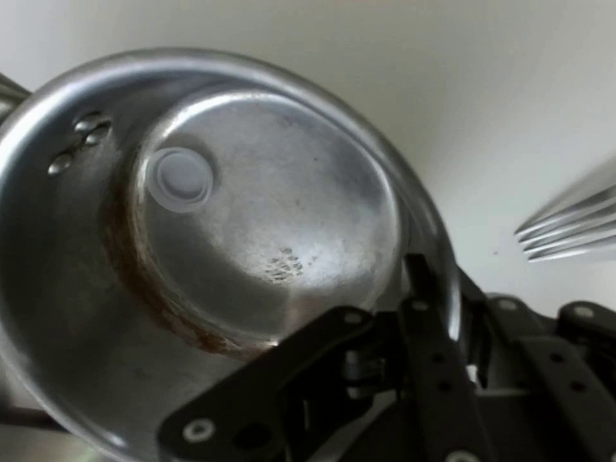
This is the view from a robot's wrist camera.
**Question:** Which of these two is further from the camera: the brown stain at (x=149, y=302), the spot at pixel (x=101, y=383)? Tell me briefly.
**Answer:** The brown stain at (x=149, y=302) is deeper.

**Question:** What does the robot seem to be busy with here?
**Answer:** Possibly handling or cleaning a metal pot

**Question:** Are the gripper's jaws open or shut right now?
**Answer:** Hard to tell from this view

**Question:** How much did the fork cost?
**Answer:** Can't tell from a photo

